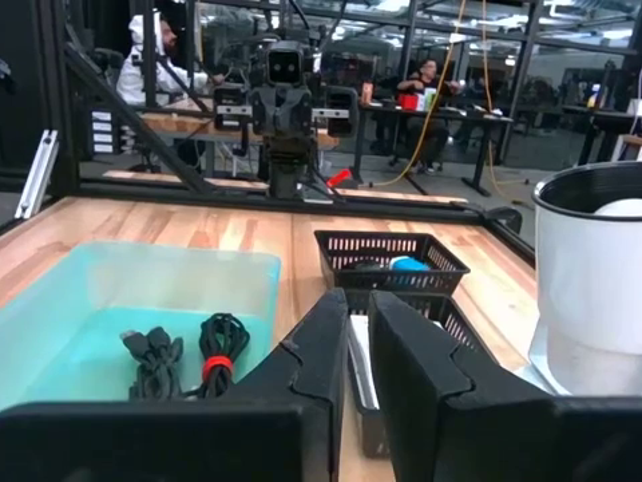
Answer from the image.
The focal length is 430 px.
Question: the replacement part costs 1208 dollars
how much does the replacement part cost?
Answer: 1208 dollars

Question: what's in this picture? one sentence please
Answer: a robot gripper is over a wooden table holding a teal plastic bin, black baskets and a white container, with people working in the background.

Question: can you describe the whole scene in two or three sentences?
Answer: this looks like a workshop or lab, seen from just behind a dark gripper over a light wooden table. on the table there's a translucent teal bin with bundled cables, two black baskets and a white container with a black rim. behind it are a black frame, robotic equipment and a couple of people at other tables.

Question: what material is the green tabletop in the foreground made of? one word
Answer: wood, though it's not green

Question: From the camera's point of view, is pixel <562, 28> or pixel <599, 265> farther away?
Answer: Pixel <562, 28>

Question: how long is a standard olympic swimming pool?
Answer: an olympic swimming pool is 50 metres long.

